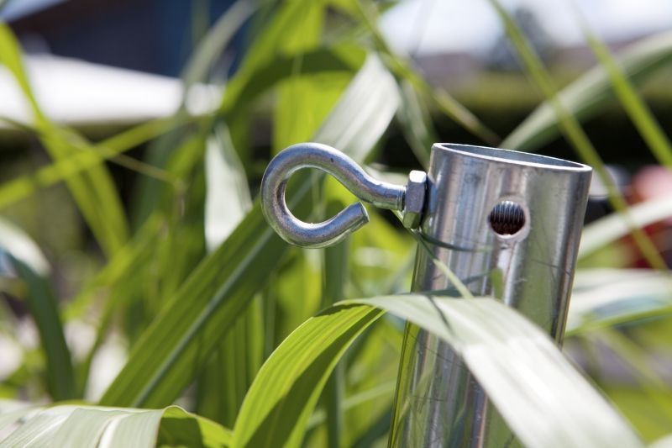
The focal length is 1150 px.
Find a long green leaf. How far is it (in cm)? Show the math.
Pixel: (474, 338)
Endpoints: (265, 365), (625, 422)
Size in the image = √((625 − 265)² + (422 − 365)²) = 364 px
Physical size ≈ 8.4 cm
Depth = focal length × physical size / size in the image = 1150 × 8.4 / 364 = 26.5 cm
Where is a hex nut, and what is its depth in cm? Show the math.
Pixel: (414, 199)
Endpoints: (410, 228), (418, 171)
Size in the image = √((418 − 410)² + (228 − 171)²) = 58 px
Physical size ≈ 1.6 cm
Depth = focal length × physical size / size in the image = 1150 × 1.6 / 58 = 31.7 cm
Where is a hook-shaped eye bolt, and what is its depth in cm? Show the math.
Pixel: (350, 181)
Endpoints: (261, 192), (422, 198)
Size in the image = √((422 − 261)² + (198 − 192)²) = 161 px
Physical size ≈ 4.5 cm
Depth = focal length × physical size / size in the image = 1150 × 4.5 / 161 = 32.1 cm
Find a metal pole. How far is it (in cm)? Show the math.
Pixel: (473, 241)
Endpoints: (433, 148), (498, 445)
Size in the image = √((498 − 433)² + (445 − 148)²) = 304 px
Physical size ≈ 8.3 cm
Depth = focal length × physical size / size in the image = 1150 × 8.3 / 304 = 31.4 cm
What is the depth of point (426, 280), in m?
0.320
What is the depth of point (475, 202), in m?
0.305
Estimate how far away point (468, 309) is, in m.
0.273
